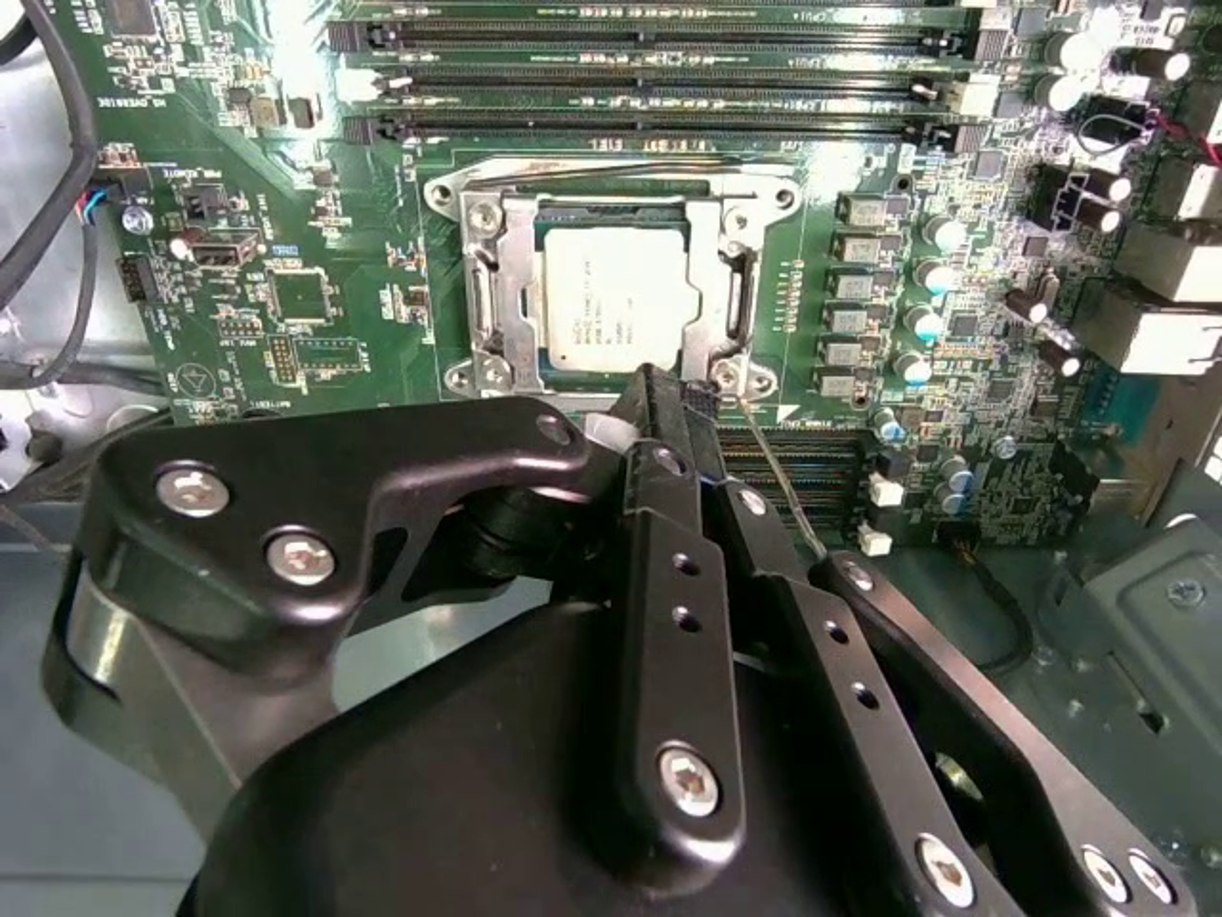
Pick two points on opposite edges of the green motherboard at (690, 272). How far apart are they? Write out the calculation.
Actual size ≈ 28.5 cm
Opposite edges: (121, 272), (1110, 272)
Apparent size = 1110 - 121 = 989 px
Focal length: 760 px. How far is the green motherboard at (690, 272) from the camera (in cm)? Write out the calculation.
Distance = focal length * actual size / apparent size = 760 * 28.5 / 989 = 21.9 cm
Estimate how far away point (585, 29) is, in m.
0.184
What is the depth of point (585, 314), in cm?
21.6
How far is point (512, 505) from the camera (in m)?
0.105
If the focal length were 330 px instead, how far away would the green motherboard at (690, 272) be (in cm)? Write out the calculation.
Distance = focal length * actual size / apparent size = 330 * 28.5 / 989 = 9.5 cm
